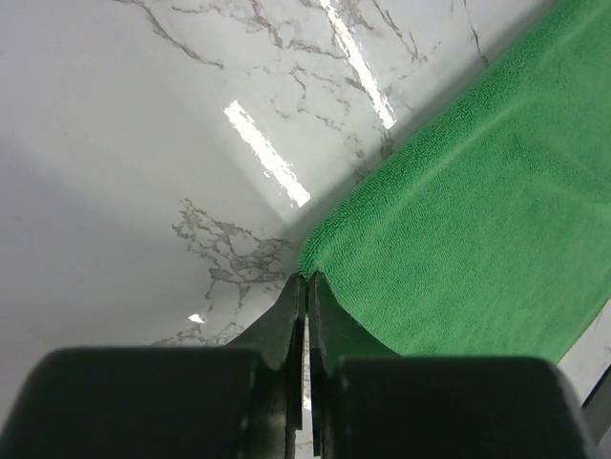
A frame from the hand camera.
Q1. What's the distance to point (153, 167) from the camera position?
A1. 11.9 cm from the camera.

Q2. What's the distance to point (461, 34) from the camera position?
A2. 16.9 cm from the camera.

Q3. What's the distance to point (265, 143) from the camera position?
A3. 13.6 cm from the camera.

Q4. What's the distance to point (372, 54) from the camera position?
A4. 14.8 cm from the camera.

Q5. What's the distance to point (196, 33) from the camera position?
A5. 11.4 cm from the camera.

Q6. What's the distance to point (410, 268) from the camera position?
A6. 18.7 cm from the camera.

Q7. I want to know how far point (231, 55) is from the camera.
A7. It's about 12.1 cm away.

